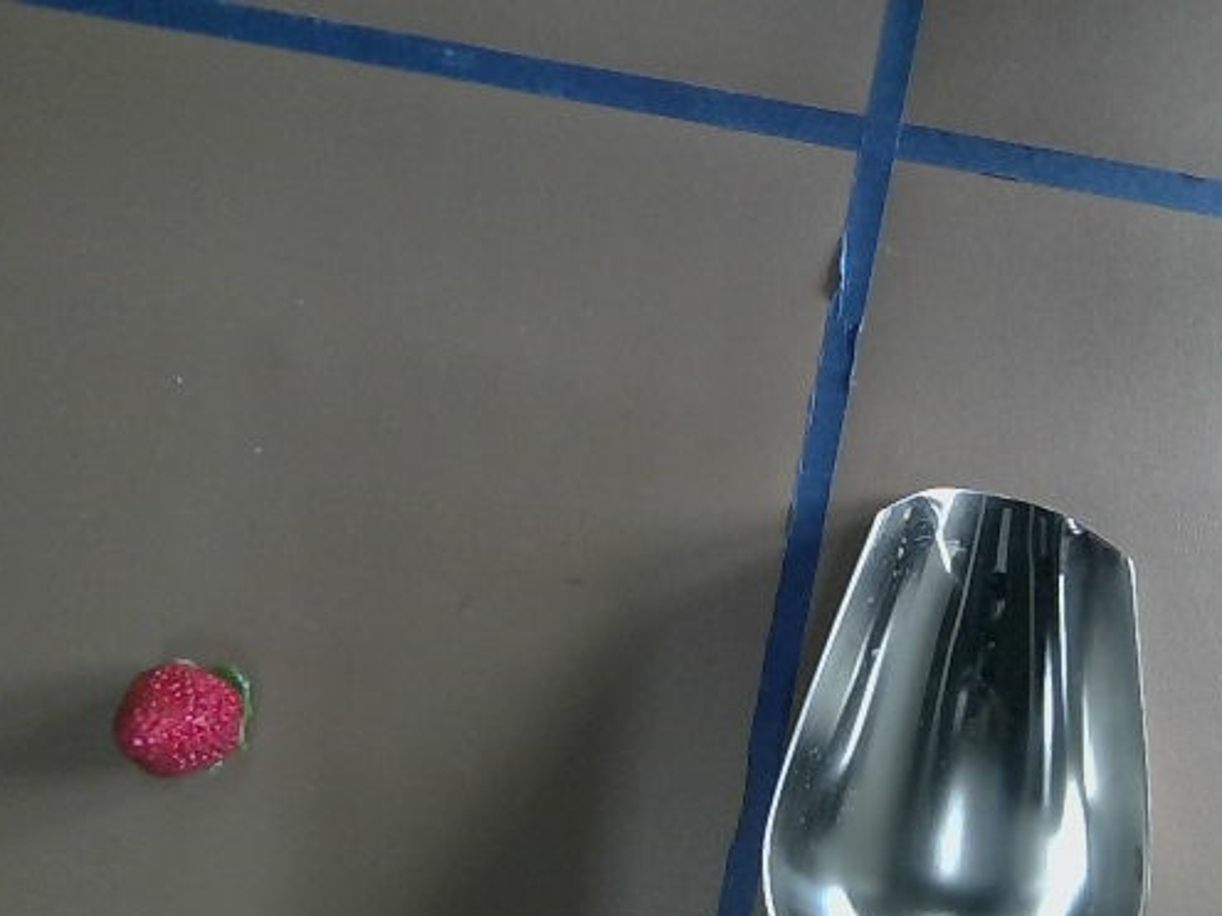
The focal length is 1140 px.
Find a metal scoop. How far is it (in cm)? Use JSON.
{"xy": [966, 791], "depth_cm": 30.0}
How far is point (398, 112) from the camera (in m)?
0.318
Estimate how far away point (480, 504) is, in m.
0.323
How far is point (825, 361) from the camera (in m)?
0.320
